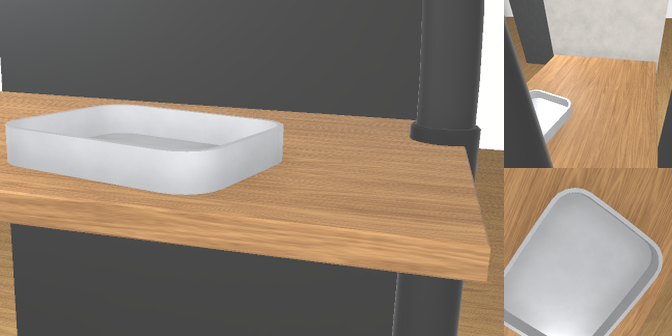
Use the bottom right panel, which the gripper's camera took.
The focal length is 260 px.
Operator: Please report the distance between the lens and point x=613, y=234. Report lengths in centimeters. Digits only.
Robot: 41.9
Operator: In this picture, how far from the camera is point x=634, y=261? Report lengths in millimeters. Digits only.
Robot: 433
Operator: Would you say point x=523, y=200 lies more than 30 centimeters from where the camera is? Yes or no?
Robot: yes
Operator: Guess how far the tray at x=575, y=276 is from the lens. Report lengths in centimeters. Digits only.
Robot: 42.8
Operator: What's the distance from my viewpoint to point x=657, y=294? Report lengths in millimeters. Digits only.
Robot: 454
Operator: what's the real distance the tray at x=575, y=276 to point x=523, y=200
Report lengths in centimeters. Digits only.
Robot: 15.1
